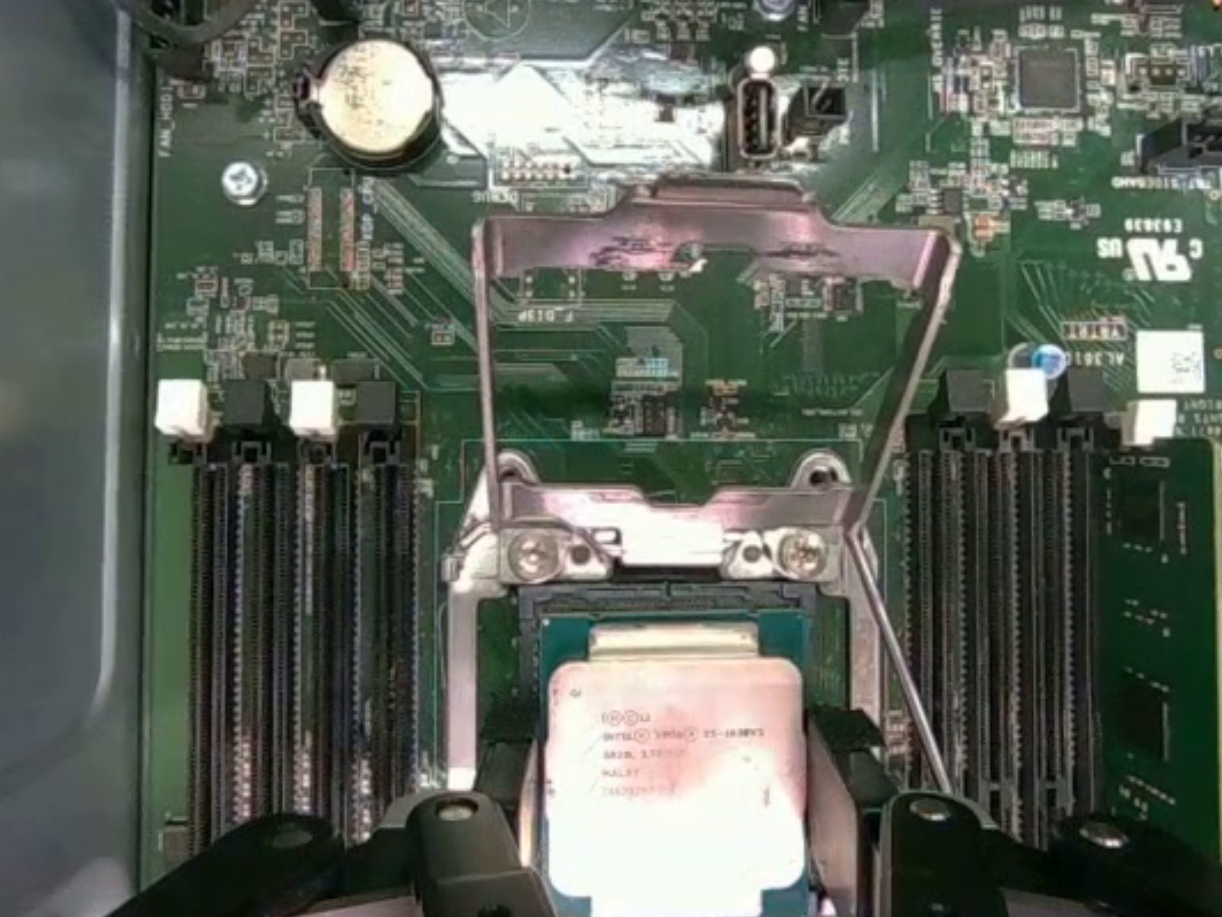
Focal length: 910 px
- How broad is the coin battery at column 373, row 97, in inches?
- My estimate is 1.0 in.
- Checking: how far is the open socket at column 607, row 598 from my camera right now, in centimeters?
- The depth is 15.6 cm.
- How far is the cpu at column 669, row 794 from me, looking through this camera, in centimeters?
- Close to 15.0 cm.
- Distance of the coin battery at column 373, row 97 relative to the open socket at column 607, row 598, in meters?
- About 0.095 m apart.
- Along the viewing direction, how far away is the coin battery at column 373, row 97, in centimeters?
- Its depth is about 15.7 cm.
